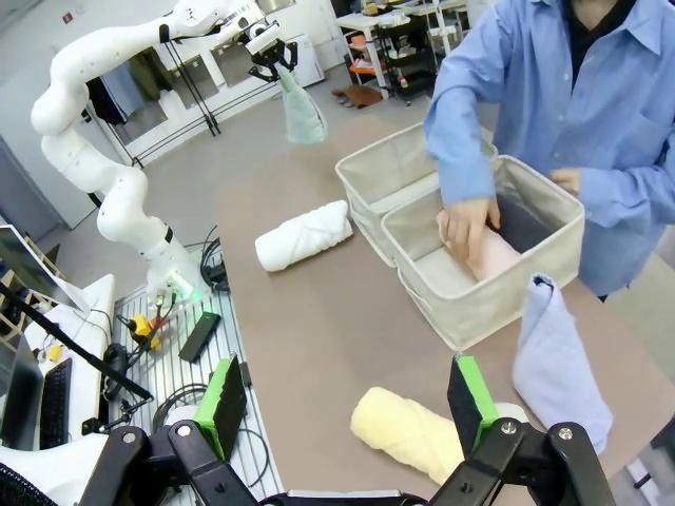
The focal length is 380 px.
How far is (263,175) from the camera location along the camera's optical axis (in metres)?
1.157

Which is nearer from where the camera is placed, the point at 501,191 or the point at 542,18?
the point at 542,18

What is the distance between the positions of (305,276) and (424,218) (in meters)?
0.280

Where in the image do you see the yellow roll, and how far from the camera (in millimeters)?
(406, 430), 452 millimeters

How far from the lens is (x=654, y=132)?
0.424m

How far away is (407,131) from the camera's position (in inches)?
31.64

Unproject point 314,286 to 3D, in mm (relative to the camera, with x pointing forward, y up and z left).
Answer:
(775, -51, 48)

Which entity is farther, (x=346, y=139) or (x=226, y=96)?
(x=226, y=96)

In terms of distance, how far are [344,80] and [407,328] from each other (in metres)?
3.825

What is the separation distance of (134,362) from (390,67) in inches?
114.66

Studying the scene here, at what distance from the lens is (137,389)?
2.450 feet

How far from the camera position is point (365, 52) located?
3.205 meters

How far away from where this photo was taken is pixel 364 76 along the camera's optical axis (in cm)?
352.6

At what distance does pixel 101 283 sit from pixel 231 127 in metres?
3.117

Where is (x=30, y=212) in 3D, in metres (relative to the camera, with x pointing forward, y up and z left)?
(3.412, 0.569, 3.592)

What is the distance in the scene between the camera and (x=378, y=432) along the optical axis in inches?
18.48

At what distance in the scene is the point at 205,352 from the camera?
940mm

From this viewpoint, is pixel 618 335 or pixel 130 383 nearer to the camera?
pixel 618 335
